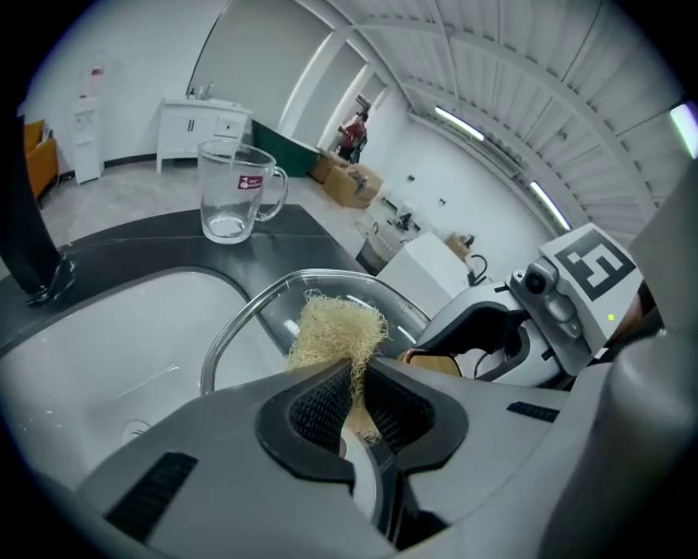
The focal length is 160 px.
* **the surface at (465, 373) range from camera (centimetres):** 158.5
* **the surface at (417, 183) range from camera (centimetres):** 426.7
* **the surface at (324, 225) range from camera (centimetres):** 191.8
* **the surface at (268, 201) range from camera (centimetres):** 164.7
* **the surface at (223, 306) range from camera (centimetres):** 13.5
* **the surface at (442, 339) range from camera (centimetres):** 12.0
